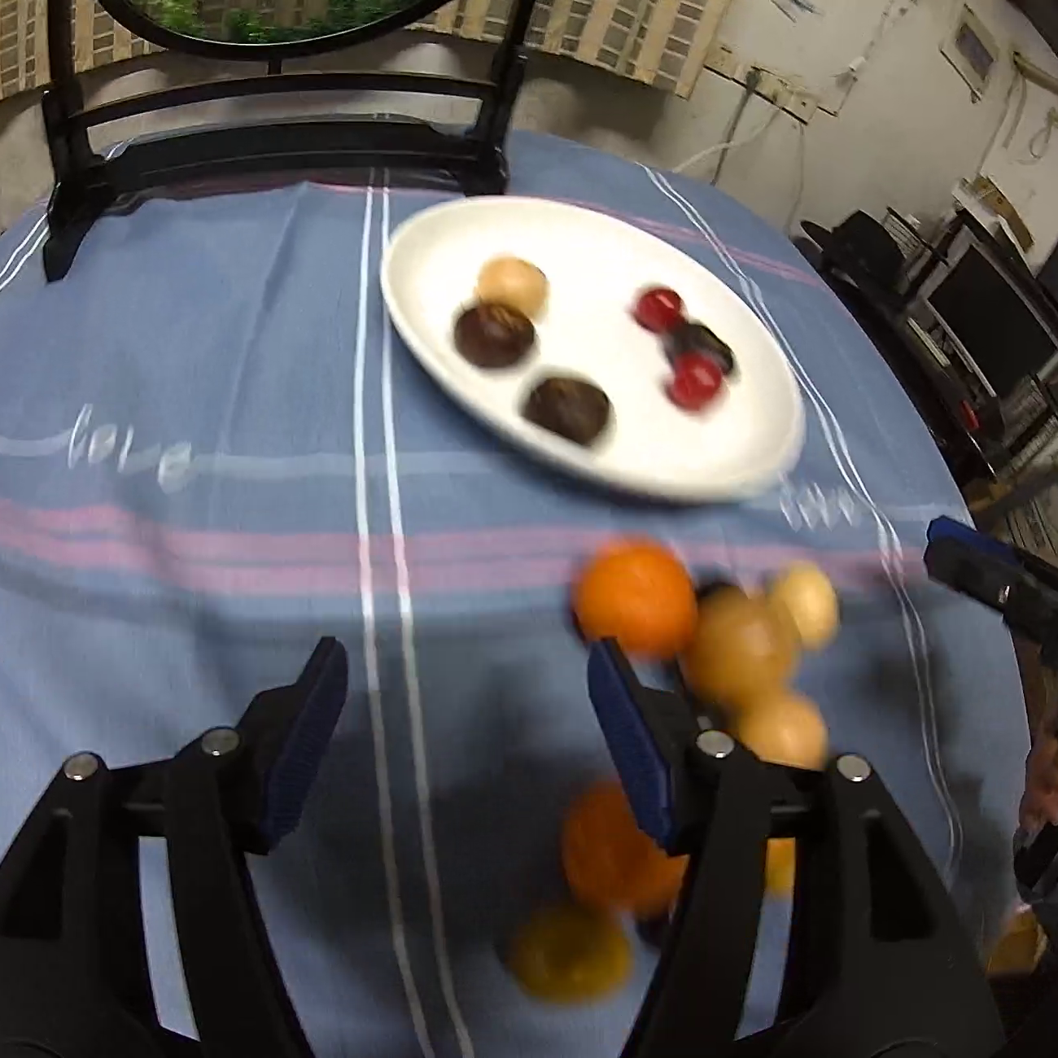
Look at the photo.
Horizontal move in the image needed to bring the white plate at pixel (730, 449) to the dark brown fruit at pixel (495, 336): left.
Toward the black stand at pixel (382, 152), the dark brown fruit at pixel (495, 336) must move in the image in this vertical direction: up.
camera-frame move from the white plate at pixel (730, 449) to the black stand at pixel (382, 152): 210 mm left, 245 mm up and 63 mm forward
